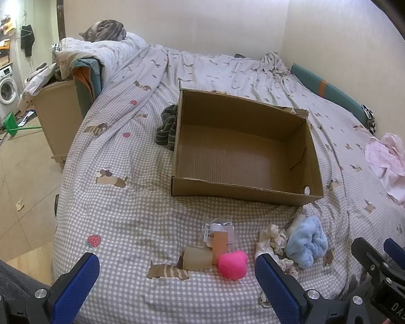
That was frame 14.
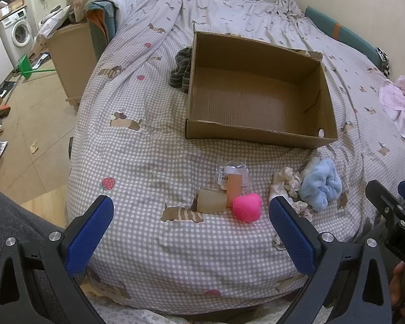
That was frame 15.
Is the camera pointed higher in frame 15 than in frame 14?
no
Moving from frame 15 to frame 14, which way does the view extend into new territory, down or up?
up
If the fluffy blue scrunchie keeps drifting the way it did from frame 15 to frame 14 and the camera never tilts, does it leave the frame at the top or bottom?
bottom
